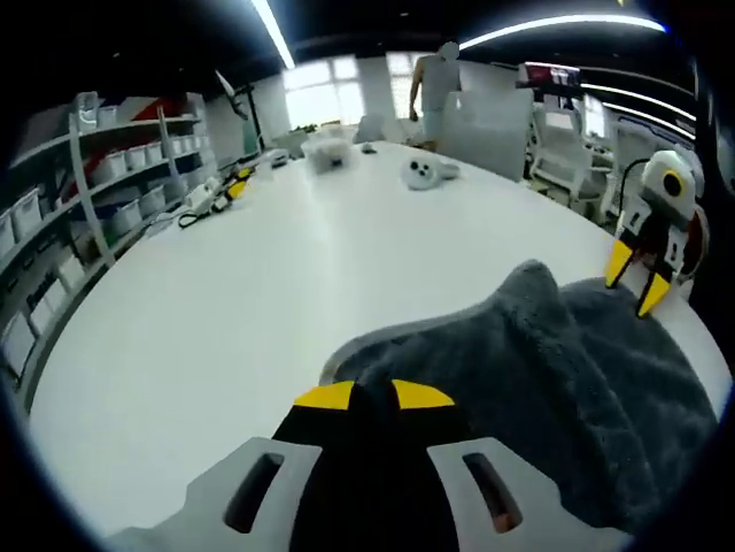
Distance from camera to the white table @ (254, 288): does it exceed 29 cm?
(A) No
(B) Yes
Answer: A
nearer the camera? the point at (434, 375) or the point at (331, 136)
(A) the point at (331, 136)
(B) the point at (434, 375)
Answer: B
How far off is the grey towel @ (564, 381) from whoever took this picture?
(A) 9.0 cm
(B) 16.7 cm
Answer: A
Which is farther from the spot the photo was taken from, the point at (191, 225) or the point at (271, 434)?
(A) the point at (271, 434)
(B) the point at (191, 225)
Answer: B
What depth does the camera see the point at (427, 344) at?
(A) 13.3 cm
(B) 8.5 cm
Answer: A
